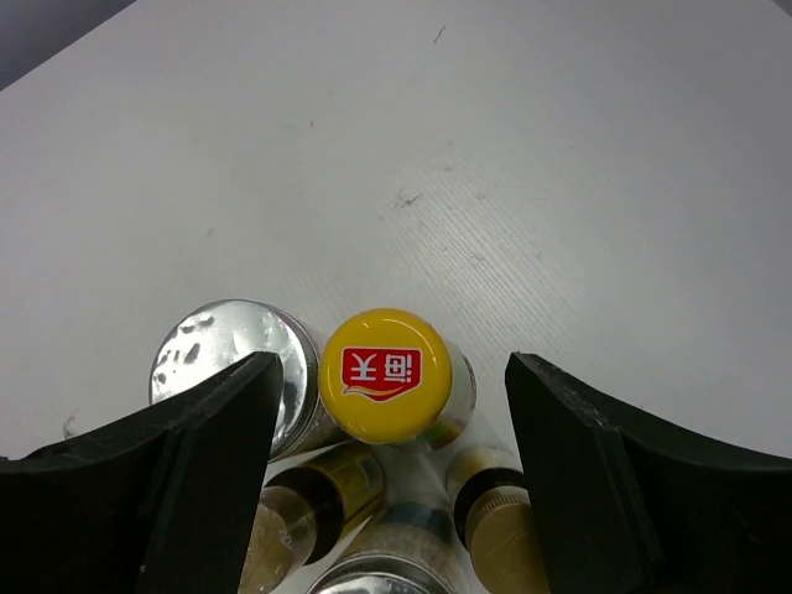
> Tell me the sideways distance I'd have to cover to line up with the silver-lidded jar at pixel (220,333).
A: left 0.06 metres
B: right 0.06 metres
A
